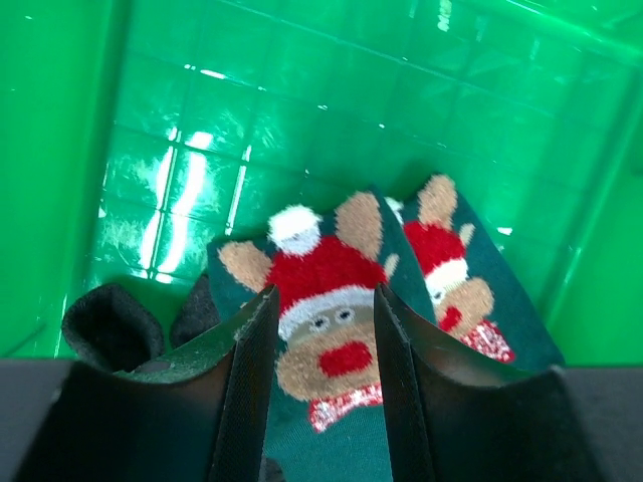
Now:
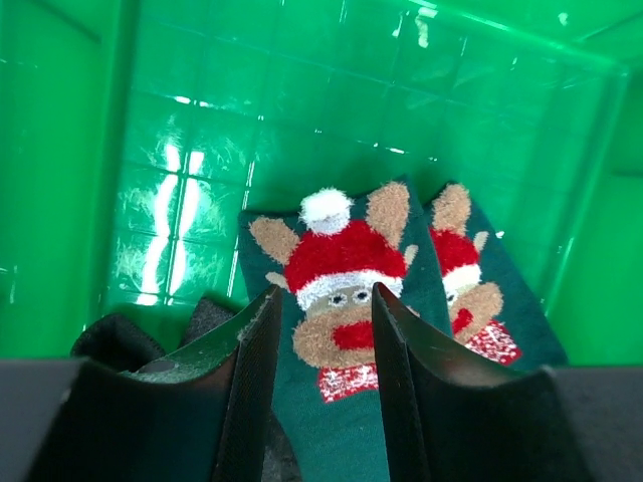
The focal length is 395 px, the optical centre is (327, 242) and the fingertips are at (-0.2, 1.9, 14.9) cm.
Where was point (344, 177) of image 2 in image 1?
[345, 158]
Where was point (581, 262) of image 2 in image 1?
[592, 263]
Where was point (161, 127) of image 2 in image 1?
[156, 91]
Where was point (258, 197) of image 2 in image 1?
[255, 173]
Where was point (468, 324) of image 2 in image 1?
[457, 323]
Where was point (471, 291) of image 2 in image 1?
[459, 288]
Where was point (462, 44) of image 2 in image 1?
[481, 25]
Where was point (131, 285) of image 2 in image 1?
[116, 257]
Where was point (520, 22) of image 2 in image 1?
[546, 3]
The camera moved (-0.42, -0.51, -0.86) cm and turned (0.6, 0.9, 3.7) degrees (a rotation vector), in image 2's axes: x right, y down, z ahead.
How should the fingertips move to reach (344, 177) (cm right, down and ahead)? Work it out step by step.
Same point in image 1: (345, 158)
Lens distortion: small
Corrected for the turn = (345, 158) rotated by (-0.6, -0.9, -3.7) degrees = (333, 162)
Shift in y = 162 - 177 = -15 px
Pixels from centre = 162 - 242 = -80 px
Depth = (focal length * move down - pixels from centre * move ahead) / shift = (395 * (-0.51) - (-80) * (-0.86)) / (-15) = (-201.45 - 68.8) / (-15) = -270.25 / (-15) = 18.0 cm
Right of the camera = (x - centre x) * depth / focal length = (344 - 327) * 18.0 / 395 = 0.8 cm
Down from the camera = (y - centre y) * depth / focal length = (177 - 242) * 18.0 / 395 = -3.0 cm
From the fingertips = (right, down, depth) - fingertips = (0.8, -3.0, 18.0) - (-0.2, 1.9, 14.9) = (1.0, -4.9, 3.1) cm
Would closing now pinch that exact spot? no
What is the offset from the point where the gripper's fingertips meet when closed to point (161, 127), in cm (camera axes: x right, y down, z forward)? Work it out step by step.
Same point in image 1: (156, 91)
Lens distortion: small
Corrected for the turn = (156, 91) rotated by (-0.6, -0.9, -3.7) degrees = (140, 106)
Shift in x = 140 - 161 = -21 px
Pixels from centre = 140 - 327 = -187 px
Depth = (focal length * move right - pixels from centre * move ahead) / shift = (395 * (-0.42) - (-187) * (-0.86)) / (-21) = (-165.9 - 160.82) / (-21) = -326.72 / (-21) = 15.6 cm
Right of the camera = (x - centre x) * depth / focal length = (161 - 327) * 15.6 / 395 = -6.6 cm
Down from the camera = (y - centre y) * depth / focal length = (127 - 242) * 15.6 / 395 = -4.5 cm
From the fingertips = (right, down, depth) - fingertips = (-6.6, -4.5, 15.6) - (-0.2, 1.9, 14.9) = (-6.4, -6.4, 0.7) cm
Would closing now pinch that exact spot? no
